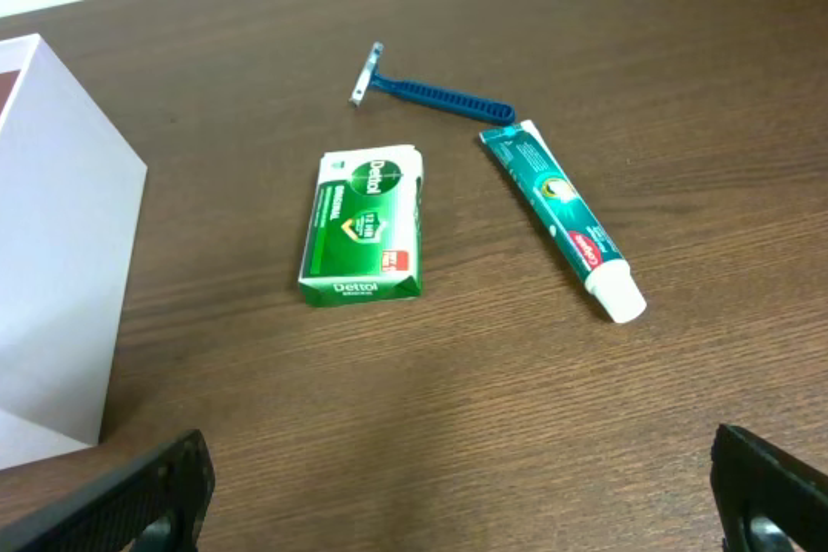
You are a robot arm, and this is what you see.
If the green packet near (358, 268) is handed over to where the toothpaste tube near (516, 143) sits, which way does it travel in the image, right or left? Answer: Right.
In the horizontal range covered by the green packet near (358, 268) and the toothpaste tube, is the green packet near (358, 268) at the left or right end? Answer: Left.
